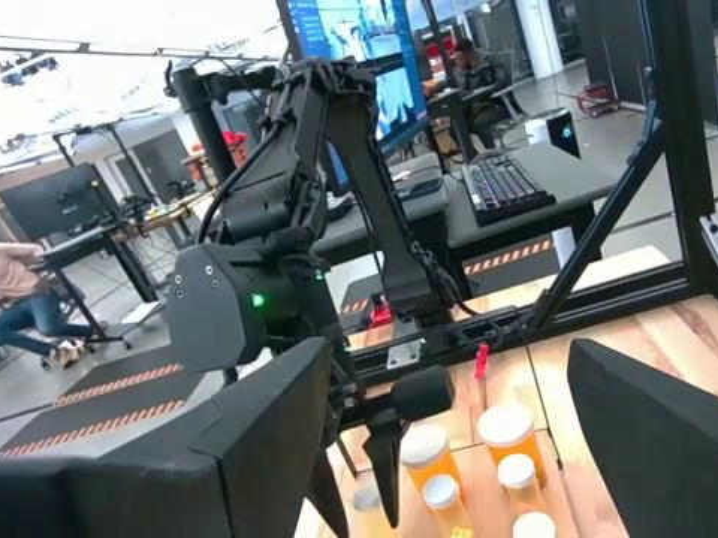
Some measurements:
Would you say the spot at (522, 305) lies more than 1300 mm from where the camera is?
No

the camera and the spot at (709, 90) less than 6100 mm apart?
Yes

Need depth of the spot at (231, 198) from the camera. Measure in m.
0.39

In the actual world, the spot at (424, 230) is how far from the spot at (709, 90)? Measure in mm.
3449

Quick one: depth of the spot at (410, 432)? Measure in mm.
413

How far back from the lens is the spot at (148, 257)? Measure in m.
4.59

